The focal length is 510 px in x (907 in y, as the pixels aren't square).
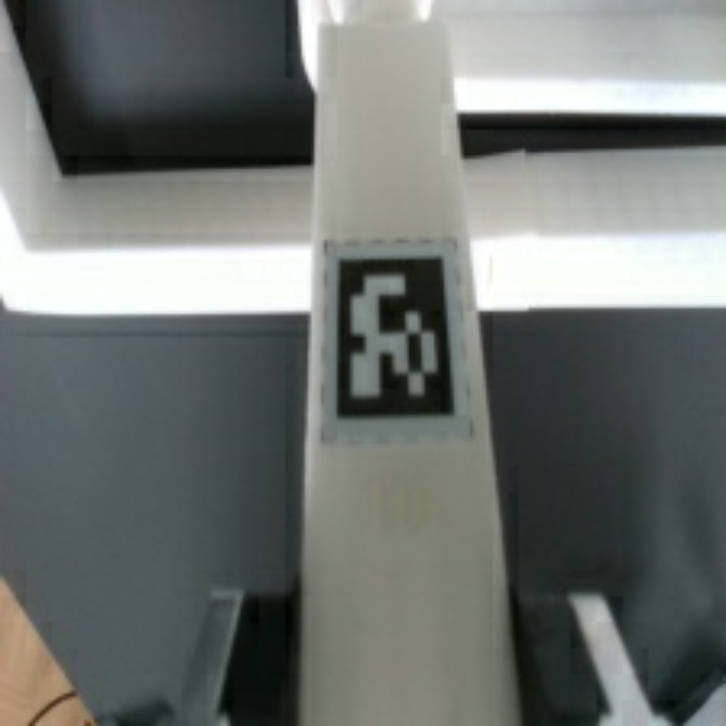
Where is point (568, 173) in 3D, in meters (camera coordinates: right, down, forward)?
(0.077, -0.040, 0.198)

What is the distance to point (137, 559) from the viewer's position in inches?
14.31

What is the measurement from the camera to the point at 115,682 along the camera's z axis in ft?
1.497

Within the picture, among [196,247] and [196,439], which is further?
[196,439]

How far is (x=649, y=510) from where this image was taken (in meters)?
0.295

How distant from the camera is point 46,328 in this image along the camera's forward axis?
272 mm

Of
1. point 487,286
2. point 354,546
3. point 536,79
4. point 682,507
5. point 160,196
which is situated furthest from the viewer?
point 682,507

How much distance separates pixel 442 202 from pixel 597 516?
0.247 m

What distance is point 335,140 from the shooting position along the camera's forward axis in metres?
0.103

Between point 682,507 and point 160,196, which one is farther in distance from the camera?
point 682,507

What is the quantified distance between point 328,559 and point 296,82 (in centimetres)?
14.9

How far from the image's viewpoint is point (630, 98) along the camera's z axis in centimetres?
16.6

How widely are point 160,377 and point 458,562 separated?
24.1cm

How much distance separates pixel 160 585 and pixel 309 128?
0.256m

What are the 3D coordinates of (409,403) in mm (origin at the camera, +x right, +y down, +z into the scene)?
(7, 4, 84)

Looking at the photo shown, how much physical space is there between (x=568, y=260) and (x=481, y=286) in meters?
0.032

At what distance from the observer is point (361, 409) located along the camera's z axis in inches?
3.29

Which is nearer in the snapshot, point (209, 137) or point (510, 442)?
point (209, 137)

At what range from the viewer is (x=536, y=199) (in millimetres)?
194

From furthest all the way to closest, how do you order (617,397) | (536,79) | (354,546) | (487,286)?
(617,397) → (487,286) → (536,79) → (354,546)

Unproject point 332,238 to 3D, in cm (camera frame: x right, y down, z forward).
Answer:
(-0.7, -1.2, 9.5)

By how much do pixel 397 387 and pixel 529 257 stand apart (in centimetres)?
12.0

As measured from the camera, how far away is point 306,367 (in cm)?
26.9
